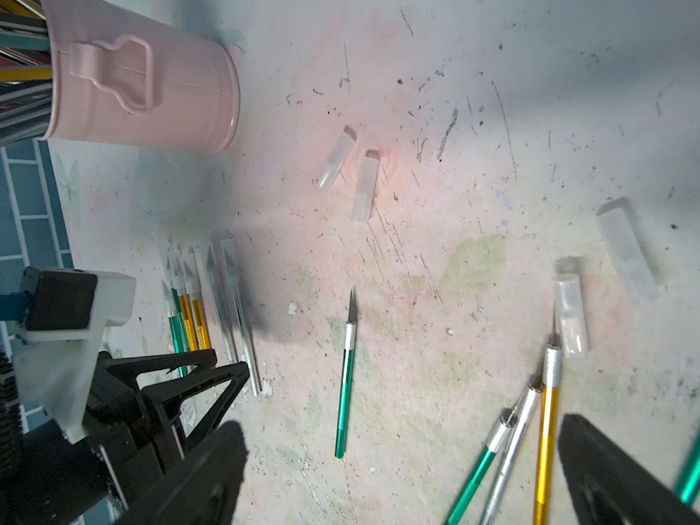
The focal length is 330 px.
Query: To get to the lone green knife at 345,386 in this view, which way must the bare blades at 554,330 slide, left or right?
Result: left
Query: With the lone green knife at 345,386 as the destination, does the bare blades at 554,330 travel closer to the camera or farther from the camera?
Result: farther
